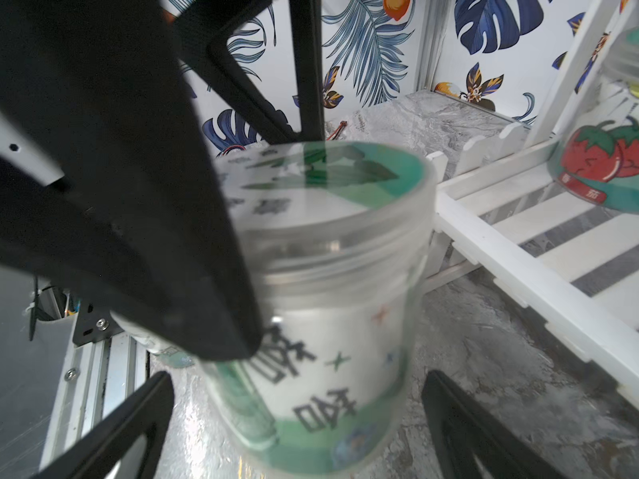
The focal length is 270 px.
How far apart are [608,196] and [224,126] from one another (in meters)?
0.615

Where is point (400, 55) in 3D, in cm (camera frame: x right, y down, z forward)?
(19.9, -42.9, 67.7)

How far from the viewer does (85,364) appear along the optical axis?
10.84 inches

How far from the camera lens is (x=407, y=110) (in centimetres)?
63.5

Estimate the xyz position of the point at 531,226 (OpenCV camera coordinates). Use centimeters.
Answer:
(14.5, -0.8, 19.5)

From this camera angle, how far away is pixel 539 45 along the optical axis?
51.9 centimetres

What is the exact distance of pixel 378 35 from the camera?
2.056 feet

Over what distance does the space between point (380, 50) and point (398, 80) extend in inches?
3.81

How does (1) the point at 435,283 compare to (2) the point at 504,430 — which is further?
(1) the point at 435,283

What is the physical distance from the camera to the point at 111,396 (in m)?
0.254

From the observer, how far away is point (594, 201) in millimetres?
208

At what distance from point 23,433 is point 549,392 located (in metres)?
0.477

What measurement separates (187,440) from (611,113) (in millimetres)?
386

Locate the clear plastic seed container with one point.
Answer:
[328,289]

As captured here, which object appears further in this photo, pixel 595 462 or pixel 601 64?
pixel 595 462

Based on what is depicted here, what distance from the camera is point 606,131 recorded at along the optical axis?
0.187 m

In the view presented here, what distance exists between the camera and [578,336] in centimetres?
13.8

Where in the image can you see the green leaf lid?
(328, 265)
